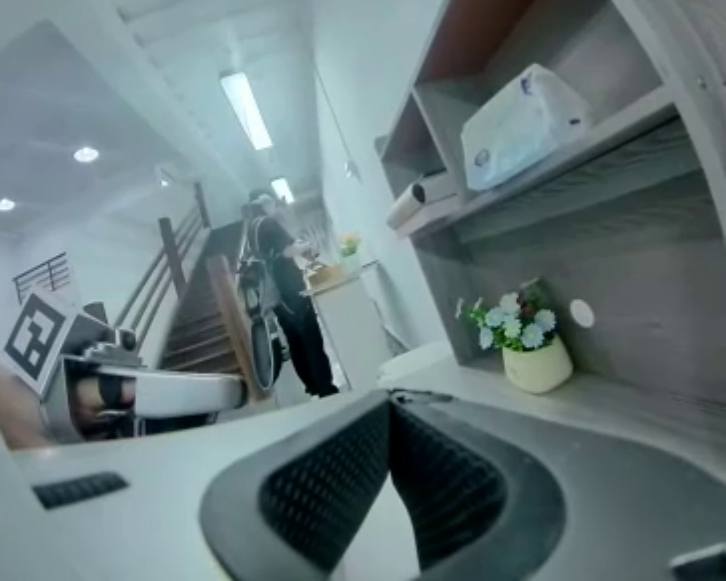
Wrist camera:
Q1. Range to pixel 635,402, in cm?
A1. 32.4 centimetres

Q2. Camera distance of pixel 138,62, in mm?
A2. 1487 millimetres

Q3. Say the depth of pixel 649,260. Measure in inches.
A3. 10.5 inches

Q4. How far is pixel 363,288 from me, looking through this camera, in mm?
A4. 1824 millimetres

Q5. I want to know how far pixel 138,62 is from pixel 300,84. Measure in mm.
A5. 1338 millimetres

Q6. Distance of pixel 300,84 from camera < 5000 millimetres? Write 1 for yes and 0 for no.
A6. 1

